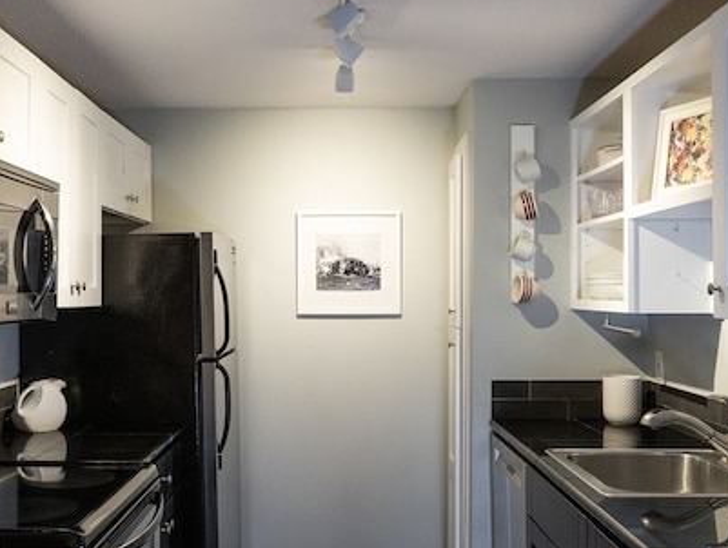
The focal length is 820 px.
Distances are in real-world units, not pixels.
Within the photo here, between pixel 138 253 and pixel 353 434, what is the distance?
1435 millimetres

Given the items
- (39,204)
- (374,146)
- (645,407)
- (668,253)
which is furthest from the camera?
(374,146)

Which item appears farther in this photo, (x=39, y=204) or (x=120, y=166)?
(x=120, y=166)

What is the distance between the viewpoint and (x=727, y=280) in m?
2.07

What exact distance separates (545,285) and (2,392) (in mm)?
2205

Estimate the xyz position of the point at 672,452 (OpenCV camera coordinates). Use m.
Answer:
(1.02, 0.59, 2.77)

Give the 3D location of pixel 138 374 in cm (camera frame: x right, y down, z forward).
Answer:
(-88, 39, 316)

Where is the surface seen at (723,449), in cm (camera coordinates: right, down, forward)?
(107, 52, 251)

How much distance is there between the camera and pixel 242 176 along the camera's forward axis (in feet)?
13.1

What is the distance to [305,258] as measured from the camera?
399cm

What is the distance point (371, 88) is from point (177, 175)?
106 centimetres

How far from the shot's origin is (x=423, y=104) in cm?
396

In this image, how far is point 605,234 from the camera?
334 centimetres

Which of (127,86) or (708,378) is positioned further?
(127,86)

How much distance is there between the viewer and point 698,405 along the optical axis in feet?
9.74

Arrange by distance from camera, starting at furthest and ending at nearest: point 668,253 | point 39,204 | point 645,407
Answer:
point 645,407 → point 668,253 → point 39,204

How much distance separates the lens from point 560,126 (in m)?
3.52

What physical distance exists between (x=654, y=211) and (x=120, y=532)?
1799 mm

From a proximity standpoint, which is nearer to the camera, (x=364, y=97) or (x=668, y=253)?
(x=668, y=253)

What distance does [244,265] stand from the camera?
3.99 m

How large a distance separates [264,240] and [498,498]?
5.33ft

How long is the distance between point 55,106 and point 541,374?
2177mm

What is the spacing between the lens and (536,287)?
3403 millimetres
